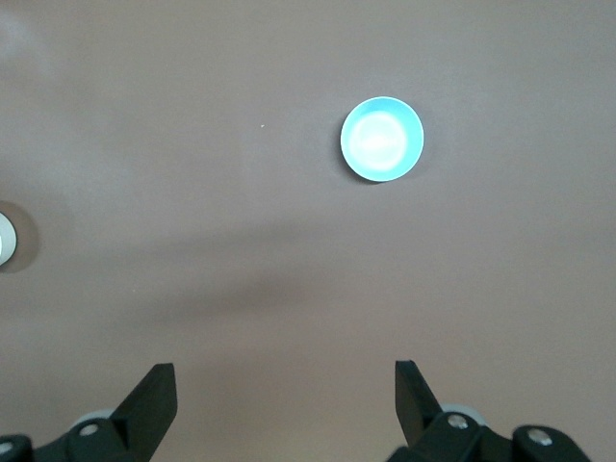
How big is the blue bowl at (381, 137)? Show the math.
True size ≈ 12.2 cm
Opposite edges: (382, 96), (382, 181)
Apparent size = 181 - 96 = 85 px
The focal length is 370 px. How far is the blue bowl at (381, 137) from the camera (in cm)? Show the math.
Depth = focal length × true size / apparent size = 370 × 12.2 / 85 = 53.1 cm
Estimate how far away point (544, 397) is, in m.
0.619
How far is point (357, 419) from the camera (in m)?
0.630
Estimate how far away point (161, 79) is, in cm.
56.6
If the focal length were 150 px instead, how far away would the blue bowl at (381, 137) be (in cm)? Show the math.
Depth = focal length × true size / apparent size = 150 × 12.2 / 85 = 21.5 cm
